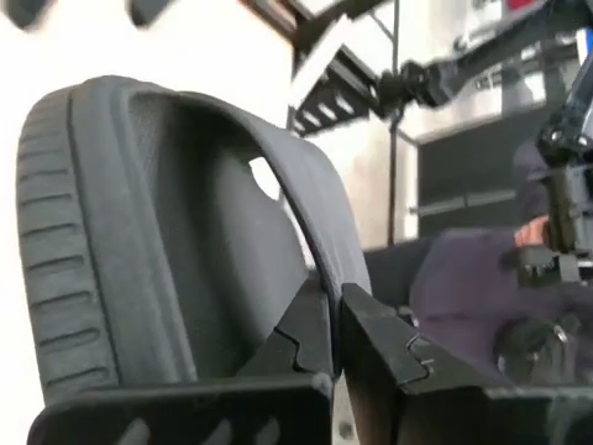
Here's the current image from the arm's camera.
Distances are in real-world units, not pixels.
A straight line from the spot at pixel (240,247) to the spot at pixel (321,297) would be 0.09 meters long.
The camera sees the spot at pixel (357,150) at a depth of 2.48 meters.
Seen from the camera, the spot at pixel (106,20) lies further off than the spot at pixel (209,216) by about 0.26 meters.
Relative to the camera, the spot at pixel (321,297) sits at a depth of 0.09 meters.
